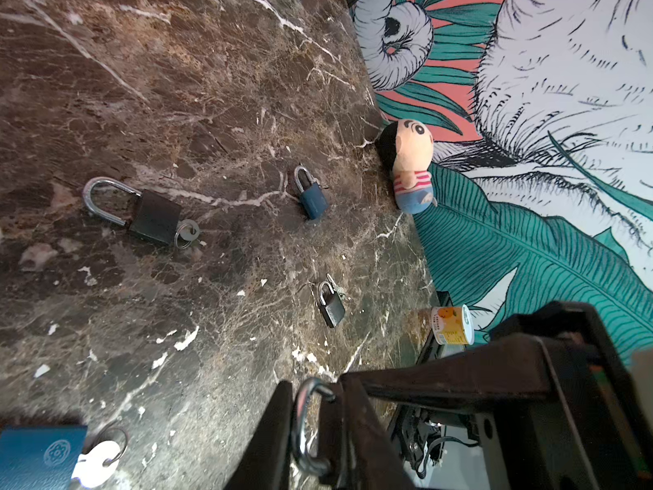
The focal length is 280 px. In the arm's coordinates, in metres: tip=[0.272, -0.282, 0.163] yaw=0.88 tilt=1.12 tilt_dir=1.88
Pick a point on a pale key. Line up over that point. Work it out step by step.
Pale key: pixel (98, 460)
Going straight down, the gripper lands at: (145, 378)
Offset right in the image: about -0.018 m
Offset up in the image: about -0.037 m
Image right, in the arm's axes = (cos(yaw), sin(yaw)) = (cos(0.88), sin(0.88)) = (0.637, 0.771)
Image up, in the arm's axes = (-sin(yaw), cos(yaw)) = (-0.771, 0.637)
Move = offset right * image right + offset up * image up = -0.018 * (0.637, 0.771) + (-0.037) * (-0.771, 0.637) = (0.017, -0.037) m
Goal = tip + move = (0.272, -0.282) + (0.017, -0.037) = (0.289, -0.319) m
Distance to move = sqrt(0.017^2 + (-0.037)^2) = 0.041 m
Lined up before moving (within 0.02 m)? 0.041 >= 0.02, so no
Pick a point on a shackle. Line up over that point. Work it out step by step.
Shackle: pixel (299, 423)
Going straight down, the gripper lands at: (145, 378)
Offset right in the image: about -0.011 m, ignoring height (the point only appears right of the landing spot because of the viewpoint)
Offset up in the image: about -0.006 m
Image right, in the arm's axes = (cos(yaw), sin(yaw)) = (cos(0.88), sin(0.88)) = (0.637, 0.771)
Image up, in the arm's axes = (-sin(yaw), cos(yaw)) = (-0.771, 0.637)
Move = offset right * image right + offset up * image up = -0.011 * (0.637, 0.771) + (-0.006) * (-0.771, 0.637) = (-0.002, -0.012) m
Goal = tip + move = (0.272, -0.282) + (-0.002, -0.012) = (0.270, -0.294) m
Distance to move = sqrt((-0.002)^2 + (-0.012)^2) = 0.012 m
Lined up before moving (within 0.02 m)? 0.012 < 0.02, so yes
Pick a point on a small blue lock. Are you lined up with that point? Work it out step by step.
Small blue lock: pixel (311, 198)
Going straight down, the gripper lands at: (145, 378)
Offset right in the image: about 0.144 m
Offset up in the image: about 0.181 m
Image right, in the arm's axes = (cos(yaw), sin(yaw)) = (cos(0.88), sin(0.88)) = (0.637, 0.771)
Image up, in the arm's axes = (-sin(yaw), cos(yaw)) = (-0.771, 0.637)
Move = offset right * image right + offset up * image up = 0.144 * (0.637, 0.771) + 0.181 * (-0.771, 0.637) = (-0.048, 0.226) m
Goal = tip + move = (0.272, -0.282) + (-0.048, 0.226) = (0.224, -0.056) m
Distance to move = sqrt((-0.048)^2 + 0.226^2) = 0.231 m
Lined up (within 0.02 m)? 0.231 >= 0.02, so no
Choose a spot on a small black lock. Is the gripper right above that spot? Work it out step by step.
Small black lock: pixel (330, 306)
Going straight down, the gripper lands at: (145, 378)
Offset right in the image: about 0.185 m
Offset up in the image: about 0.063 m
Image right, in the arm's axes = (cos(yaw), sin(yaw)) = (cos(0.88), sin(0.88)) = (0.637, 0.771)
Image up, in the arm's axes = (-sin(yaw), cos(yaw)) = (-0.771, 0.637)
Move = offset right * image right + offset up * image up = 0.185 * (0.637, 0.771) + 0.063 * (-0.771, 0.637) = (0.069, 0.183) m
Goal = tip + move = (0.272, -0.282) + (0.069, 0.183) = (0.341, -0.099) m
Distance to move = sqrt(0.069^2 + 0.183^2) = 0.196 m
Lined up (within 0.02 m)? 0.196 >= 0.02, so no
